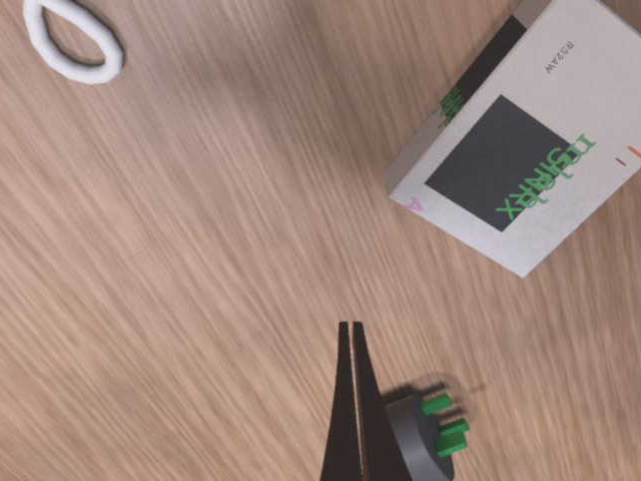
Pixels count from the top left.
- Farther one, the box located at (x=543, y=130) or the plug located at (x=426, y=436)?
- the plug
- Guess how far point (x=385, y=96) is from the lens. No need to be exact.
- 240mm
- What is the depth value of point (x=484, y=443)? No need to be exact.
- 352mm
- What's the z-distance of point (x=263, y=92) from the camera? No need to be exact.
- 239mm
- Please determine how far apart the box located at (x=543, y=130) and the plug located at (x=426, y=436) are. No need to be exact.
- 160mm
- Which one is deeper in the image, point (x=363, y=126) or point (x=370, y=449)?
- point (x=363, y=126)
